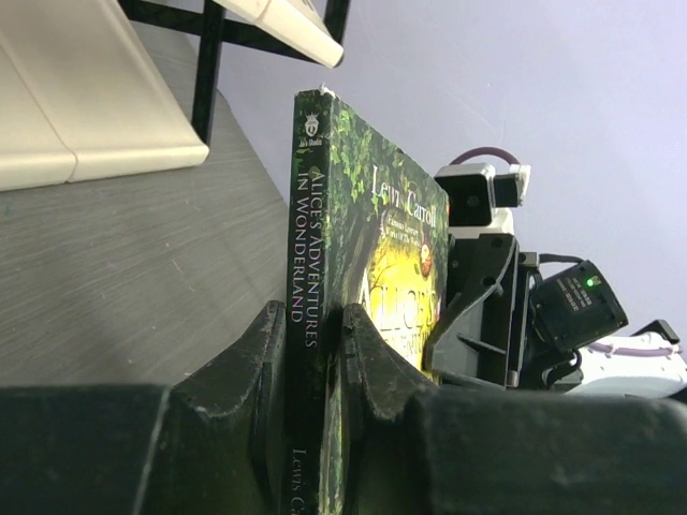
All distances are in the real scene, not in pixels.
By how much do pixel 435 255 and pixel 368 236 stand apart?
0.334ft

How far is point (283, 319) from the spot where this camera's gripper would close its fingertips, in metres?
0.021

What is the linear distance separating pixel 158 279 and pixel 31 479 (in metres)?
0.418

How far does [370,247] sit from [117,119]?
37.8 centimetres

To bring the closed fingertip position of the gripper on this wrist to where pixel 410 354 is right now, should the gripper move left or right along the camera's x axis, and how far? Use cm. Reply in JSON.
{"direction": "right", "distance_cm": 4.1}

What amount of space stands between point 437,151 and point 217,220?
14.91 inches

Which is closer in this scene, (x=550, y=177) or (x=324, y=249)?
(x=324, y=249)

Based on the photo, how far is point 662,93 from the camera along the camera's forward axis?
0.678 m

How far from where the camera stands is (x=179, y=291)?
0.440 metres

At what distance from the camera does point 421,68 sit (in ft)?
2.392

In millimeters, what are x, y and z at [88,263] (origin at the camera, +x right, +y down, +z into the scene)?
(-202, 5, 354)

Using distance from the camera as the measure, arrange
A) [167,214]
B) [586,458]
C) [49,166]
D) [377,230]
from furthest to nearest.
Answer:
[167,214] > [49,166] > [377,230] > [586,458]

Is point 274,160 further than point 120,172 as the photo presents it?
Yes

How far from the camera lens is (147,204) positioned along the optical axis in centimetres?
46.0

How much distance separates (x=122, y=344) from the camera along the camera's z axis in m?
0.346

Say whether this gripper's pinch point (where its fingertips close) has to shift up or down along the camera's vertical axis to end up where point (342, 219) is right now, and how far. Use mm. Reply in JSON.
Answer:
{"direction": "up", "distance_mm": 30}

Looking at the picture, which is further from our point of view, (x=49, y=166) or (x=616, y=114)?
(x=616, y=114)

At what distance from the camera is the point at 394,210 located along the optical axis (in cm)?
19.2

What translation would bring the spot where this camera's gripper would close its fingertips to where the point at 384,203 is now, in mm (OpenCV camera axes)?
(27, -40, 31)

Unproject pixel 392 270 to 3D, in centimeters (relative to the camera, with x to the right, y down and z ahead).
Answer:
(2.0, 0.5, 19.0)

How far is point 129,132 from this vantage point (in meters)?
0.443

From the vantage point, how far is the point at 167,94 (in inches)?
21.89

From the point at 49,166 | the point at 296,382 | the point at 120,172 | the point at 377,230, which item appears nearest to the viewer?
the point at 296,382

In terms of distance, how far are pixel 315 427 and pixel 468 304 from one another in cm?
16.2

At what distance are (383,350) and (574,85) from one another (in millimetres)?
729

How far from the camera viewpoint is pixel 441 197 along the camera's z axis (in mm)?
273

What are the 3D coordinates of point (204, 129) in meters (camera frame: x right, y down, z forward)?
(-0.175, -0.161, 0.572)
